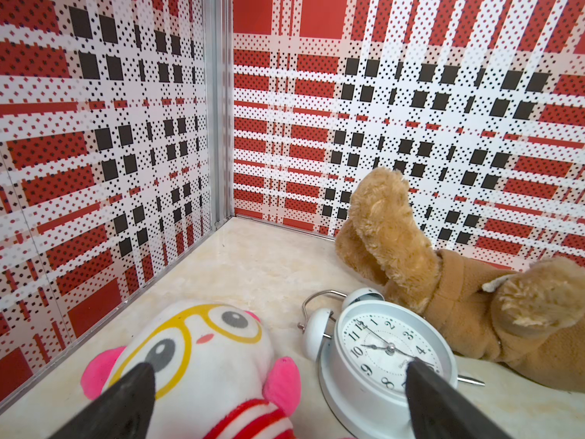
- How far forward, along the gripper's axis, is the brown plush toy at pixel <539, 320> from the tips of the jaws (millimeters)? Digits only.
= 84
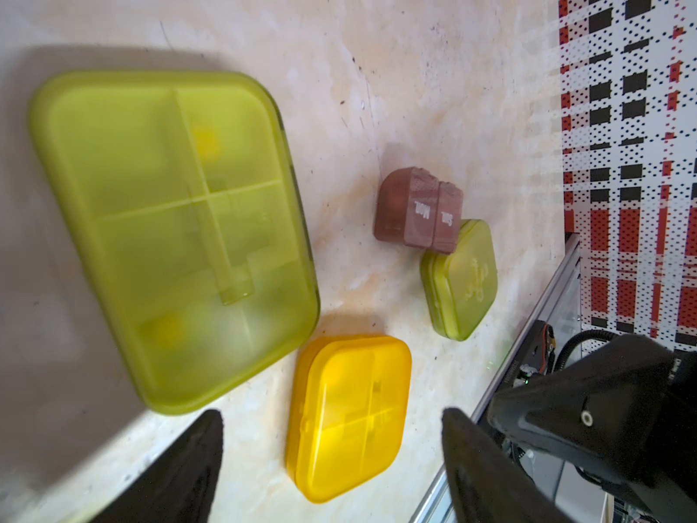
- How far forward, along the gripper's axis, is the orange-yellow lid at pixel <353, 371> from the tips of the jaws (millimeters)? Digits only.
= 43
